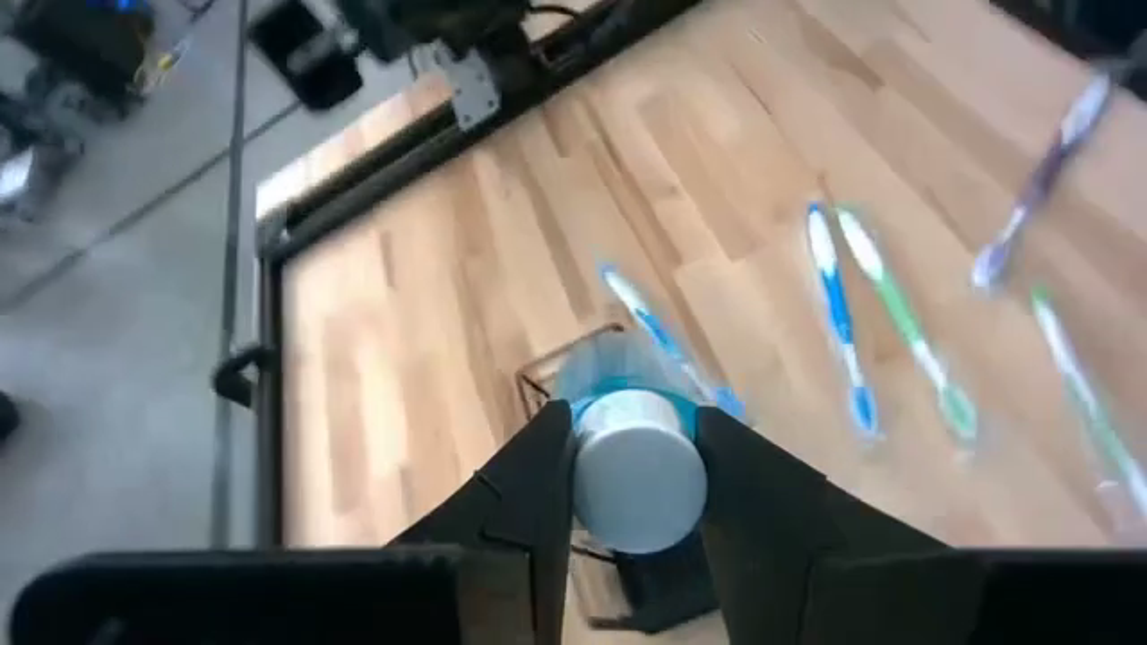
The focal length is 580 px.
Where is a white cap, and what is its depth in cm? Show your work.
Pixel: (638, 466)
Edges: (640, 391), (640, 552)
Size in pixels = 552 - 391 = 161 px
Physical size ~ 2.7 cm
Distance from the camera = focal length * physical size / size in pixels = 580 * 2.7 / 161 = 9.7 cm
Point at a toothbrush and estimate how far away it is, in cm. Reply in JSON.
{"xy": [957, 409], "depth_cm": 37.2}
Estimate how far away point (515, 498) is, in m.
0.069
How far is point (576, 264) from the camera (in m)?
0.581
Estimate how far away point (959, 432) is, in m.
0.366
